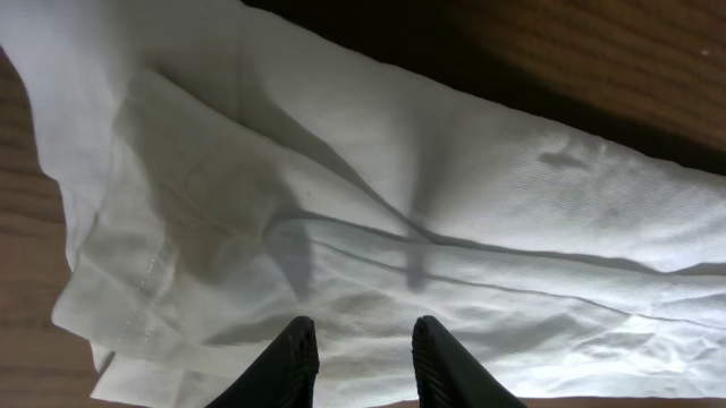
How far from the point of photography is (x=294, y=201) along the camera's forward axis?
0.089 meters

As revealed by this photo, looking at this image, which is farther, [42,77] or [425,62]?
[425,62]

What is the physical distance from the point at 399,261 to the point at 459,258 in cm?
1.8

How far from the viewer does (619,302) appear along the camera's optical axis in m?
0.129

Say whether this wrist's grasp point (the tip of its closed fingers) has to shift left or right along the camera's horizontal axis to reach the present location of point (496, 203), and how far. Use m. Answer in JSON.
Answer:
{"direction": "right", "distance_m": 0.035}

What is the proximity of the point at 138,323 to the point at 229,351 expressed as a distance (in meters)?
0.025

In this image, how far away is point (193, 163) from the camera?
0.265 ft

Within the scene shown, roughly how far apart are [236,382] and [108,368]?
0.110 m

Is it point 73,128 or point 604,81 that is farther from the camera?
point 604,81

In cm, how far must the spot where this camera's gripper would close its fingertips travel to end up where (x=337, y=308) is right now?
1.3

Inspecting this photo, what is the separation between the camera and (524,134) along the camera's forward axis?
9.0 centimetres

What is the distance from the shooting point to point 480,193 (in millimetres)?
95

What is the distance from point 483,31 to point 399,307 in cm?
7.9

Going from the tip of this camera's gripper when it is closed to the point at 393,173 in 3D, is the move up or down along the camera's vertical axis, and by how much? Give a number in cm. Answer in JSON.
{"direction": "up", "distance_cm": 4.1}

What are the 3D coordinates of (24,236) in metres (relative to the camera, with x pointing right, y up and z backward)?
(-0.099, -0.009, -0.106)

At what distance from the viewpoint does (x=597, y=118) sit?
112 millimetres

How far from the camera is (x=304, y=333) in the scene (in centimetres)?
8.8

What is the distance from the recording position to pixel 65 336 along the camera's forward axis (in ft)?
0.434

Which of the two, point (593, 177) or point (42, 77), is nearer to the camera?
point (42, 77)

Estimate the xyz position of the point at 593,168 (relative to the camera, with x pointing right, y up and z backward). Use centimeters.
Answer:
(6.2, 1.0, -9.9)

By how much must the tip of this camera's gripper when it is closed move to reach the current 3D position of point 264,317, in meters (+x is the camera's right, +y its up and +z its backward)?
(-0.026, 0.003, -0.004)

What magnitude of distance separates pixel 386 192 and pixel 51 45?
7.4 centimetres

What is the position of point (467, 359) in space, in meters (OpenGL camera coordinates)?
(0.019, -0.029, -0.069)

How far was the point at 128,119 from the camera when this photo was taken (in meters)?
0.074
